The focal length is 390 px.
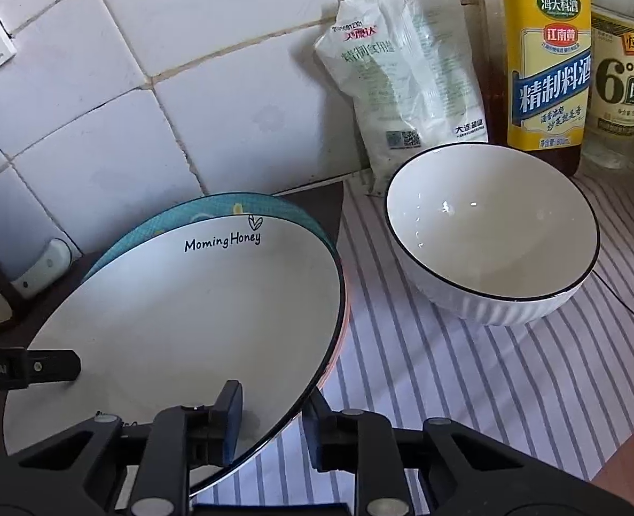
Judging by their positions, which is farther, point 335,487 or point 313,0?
point 313,0

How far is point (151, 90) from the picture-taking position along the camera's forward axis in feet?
0.865

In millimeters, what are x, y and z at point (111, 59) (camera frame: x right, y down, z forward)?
(-141, -150, 237)

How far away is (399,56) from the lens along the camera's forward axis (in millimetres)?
244

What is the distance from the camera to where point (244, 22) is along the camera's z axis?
0.789 ft

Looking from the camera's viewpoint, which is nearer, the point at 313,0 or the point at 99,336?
the point at 99,336

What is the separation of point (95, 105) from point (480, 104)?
289mm

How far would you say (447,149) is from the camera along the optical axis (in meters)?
0.230

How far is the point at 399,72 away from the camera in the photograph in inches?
9.69

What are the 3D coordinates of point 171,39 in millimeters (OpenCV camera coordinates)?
(-96, -158, 239)

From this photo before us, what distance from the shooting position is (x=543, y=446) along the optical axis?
15.9 cm

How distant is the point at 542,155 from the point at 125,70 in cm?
31.2

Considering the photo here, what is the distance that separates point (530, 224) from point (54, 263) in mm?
381

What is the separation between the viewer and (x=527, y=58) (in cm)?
21.0

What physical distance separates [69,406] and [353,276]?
18.5 centimetres

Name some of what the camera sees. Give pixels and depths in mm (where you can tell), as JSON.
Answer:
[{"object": "teal patterned plate", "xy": [167, 215]}, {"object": "white bowl", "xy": [488, 232], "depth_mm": 231}, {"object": "white plate", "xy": [189, 319]}, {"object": "white bag", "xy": [409, 77], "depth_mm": 248}]

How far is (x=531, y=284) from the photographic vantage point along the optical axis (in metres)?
0.211

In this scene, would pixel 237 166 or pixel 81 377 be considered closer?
pixel 81 377
